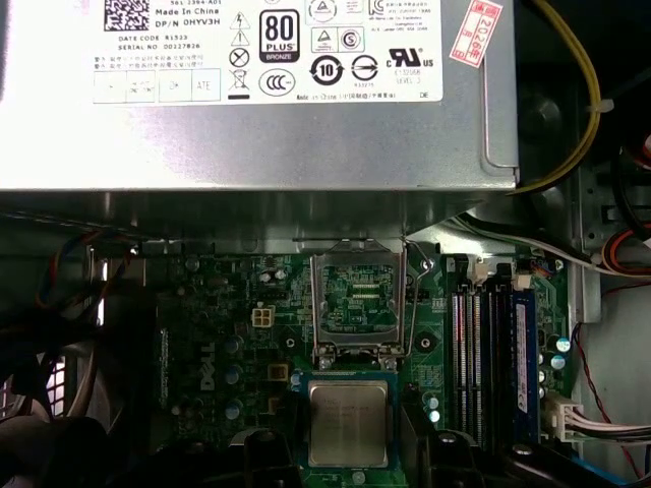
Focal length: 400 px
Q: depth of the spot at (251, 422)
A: Looks like 0.222 metres.
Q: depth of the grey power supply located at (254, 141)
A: Looks like 0.087 metres.
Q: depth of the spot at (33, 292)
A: Looks like 0.142 metres.
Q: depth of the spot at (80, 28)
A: Looks like 0.089 metres.
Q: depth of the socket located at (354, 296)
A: Looks like 0.225 metres.
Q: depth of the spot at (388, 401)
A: Looks like 0.149 metres.
